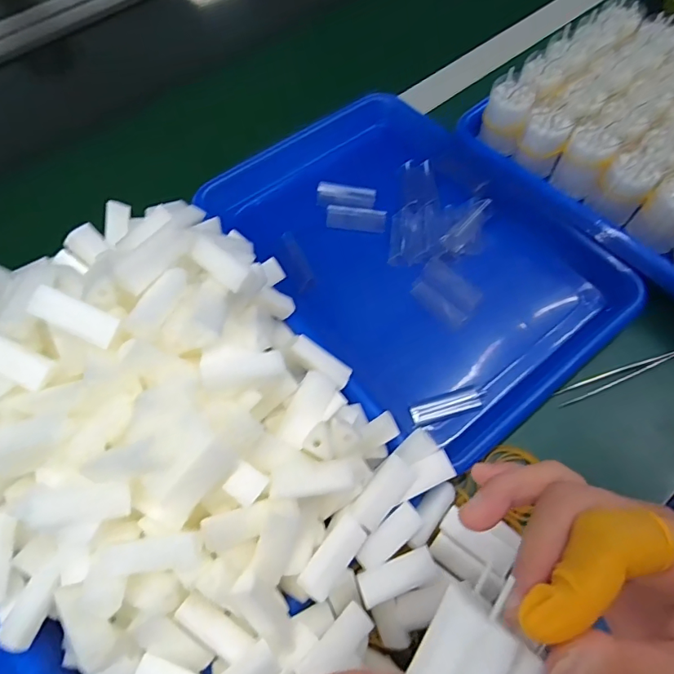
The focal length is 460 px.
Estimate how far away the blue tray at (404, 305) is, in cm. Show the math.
Edge pixels: (290, 136), (541, 404)
Actual span ≈ 32.5 cm
Span in pixels = √((541 − 290)² + (404 − 136)²) = 367 px
Distance from the camera = focal length × actual span / span in pixels = 460 × 32.5 / 367 = 40.7 cm
